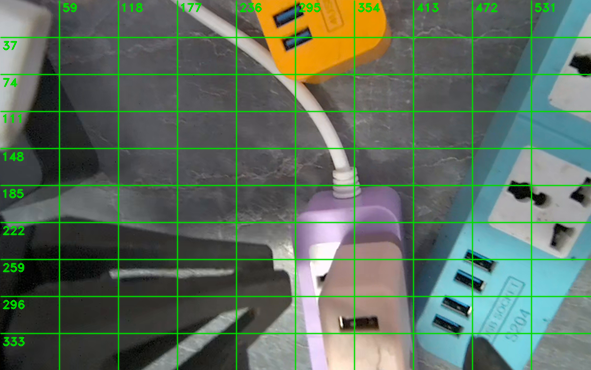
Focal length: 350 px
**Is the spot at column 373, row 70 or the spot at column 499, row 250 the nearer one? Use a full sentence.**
Of the spot at column 373, row 70 and the spot at column 499, row 250, the one in front from the camera's view is the spot at column 499, row 250.

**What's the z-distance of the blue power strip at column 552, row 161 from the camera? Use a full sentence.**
The blue power strip at column 552, row 161 appears at a camera distance of 0.119 m.

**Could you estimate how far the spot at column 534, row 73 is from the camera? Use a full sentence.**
The z-distance from the camera to the spot at column 534, row 73 is 0.116 m.

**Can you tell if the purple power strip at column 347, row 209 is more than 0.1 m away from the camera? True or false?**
True

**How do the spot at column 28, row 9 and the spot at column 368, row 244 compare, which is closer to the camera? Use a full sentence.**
The spot at column 28, row 9 and the spot at column 368, row 244 differ in depth, and the closer of them is the spot at column 28, row 9.

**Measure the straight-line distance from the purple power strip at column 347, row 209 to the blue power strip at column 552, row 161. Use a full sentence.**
The actual distance between the purple power strip at column 347, row 209 and the blue power strip at column 552, row 161 is close to 0.083 m.

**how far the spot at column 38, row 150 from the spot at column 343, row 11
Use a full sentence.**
The spot at column 38, row 150 and the spot at column 343, row 11 are 0.163 m apart.

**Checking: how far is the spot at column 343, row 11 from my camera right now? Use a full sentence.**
The depth of the spot at column 343, row 11 is 0.132 m.

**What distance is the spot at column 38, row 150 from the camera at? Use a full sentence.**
From the lens, the spot at column 38, row 150 is about 0.195 m away.

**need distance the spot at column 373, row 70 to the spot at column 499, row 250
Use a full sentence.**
The estimated distance from the spot at column 499, row 250 to the spot at column 373, row 70 is 0.094 m.

